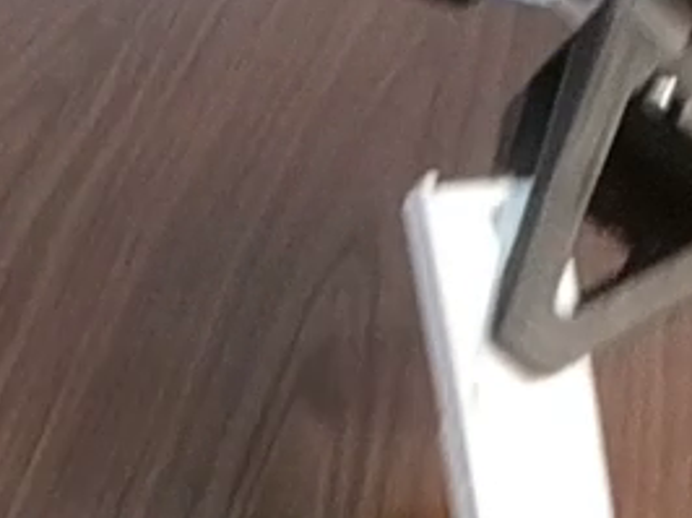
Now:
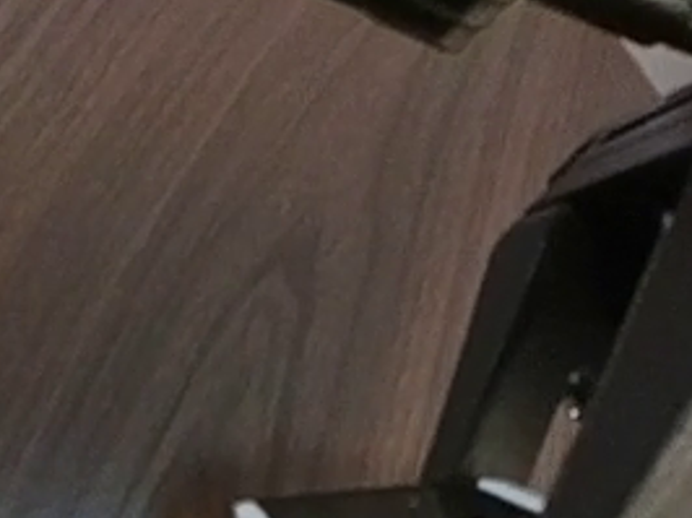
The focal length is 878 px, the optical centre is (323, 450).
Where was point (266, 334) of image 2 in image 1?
[350, 299]
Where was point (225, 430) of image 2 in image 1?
[329, 366]
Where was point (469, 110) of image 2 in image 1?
[478, 132]
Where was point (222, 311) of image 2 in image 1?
[315, 286]
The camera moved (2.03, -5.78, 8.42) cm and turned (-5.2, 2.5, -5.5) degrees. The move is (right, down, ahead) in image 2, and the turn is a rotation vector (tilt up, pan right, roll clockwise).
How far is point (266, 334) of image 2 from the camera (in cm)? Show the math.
In image 1: (350, 299)
Lens distortion: small
Corrected for the turn = (350, 299) rotated by (5.2, -2.5, 5.5) degrees = (330, 217)
Disparity in y = 217 - 334 = -117 px
Pixels from centre = 217 - 450 = -233 px
Depth = (focal length × move down - pixels from centre × move ahead) / disparity = (878 × (-5.78) - (-233) × 8.42) / (-117) = (-5074.84 - (-1961.86)) / (-117) = -3112.98 / (-117) = 26.6 cm
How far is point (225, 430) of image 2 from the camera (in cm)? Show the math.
In image 1: (329, 366)
Lens distortion: small
Corrected for the turn = (329, 366) rotated by (5.2, -2.5, 5.5) degrees = (303, 284)
Disparity in y = 284 - 430 = -146 px
Pixels from centre = 284 - 450 = -166 px
Depth = (focal length × move down - pixels from centre × move ahead) / disparity = (878 × (-5.78) - (-166) × 8.42) / (-146) = (-5074.84 - (-1397.72)) / (-146) = -3677.12 / (-146) = 25.2 cm
